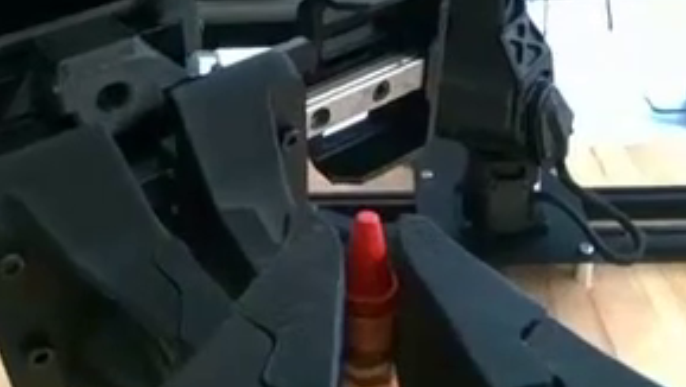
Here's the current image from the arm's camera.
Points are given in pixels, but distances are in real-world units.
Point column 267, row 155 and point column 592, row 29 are 324 centimeters apart.
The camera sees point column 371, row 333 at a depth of 10 centimeters.
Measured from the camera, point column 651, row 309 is 54 centimeters away.
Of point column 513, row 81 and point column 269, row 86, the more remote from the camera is point column 513, row 81.
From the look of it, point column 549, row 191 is 60 centimeters from the camera.
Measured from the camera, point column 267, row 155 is 15 centimeters away.
